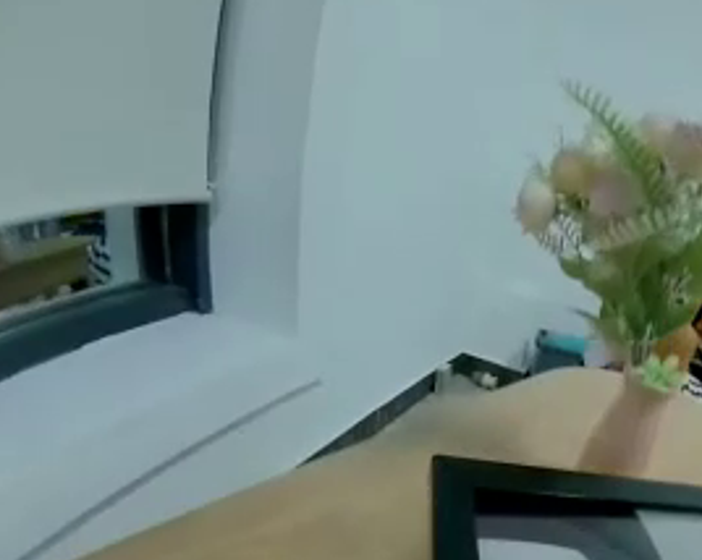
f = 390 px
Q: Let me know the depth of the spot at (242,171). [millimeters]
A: 764 mm
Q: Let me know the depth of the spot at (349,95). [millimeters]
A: 704 mm
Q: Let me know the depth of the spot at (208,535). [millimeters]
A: 266 mm
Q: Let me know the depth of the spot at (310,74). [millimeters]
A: 650 mm
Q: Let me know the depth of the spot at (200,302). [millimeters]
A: 904 mm
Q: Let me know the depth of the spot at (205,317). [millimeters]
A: 892 mm
